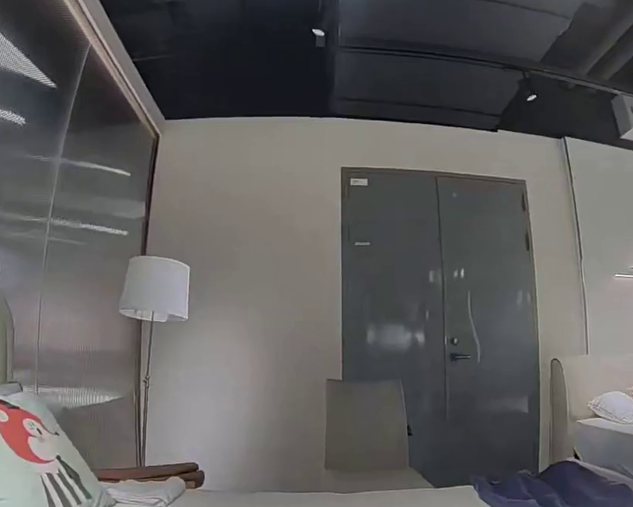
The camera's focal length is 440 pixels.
Which of the spot at (582,18) and the spot at (339,26) is at the front, depth-wise? Answer: spot at (339,26)
Find the distance between the spot at (484,266) and the camera. Give it in centimetres. Digits only. Answer: 304
How much distance separates the camera from the spot at (216,8)? Give it in centimetres. Digits only. Answer: 324
Is the separation between the spot at (526,389) and the camera under 380 cm? Answer: Yep.
What's the camera's distance to the spot at (143,382)? Give it in centimetres. Digits only. Answer: 266
Find out if the spot at (346,354) is farther than 600 cm from the camera Answer: Nope.
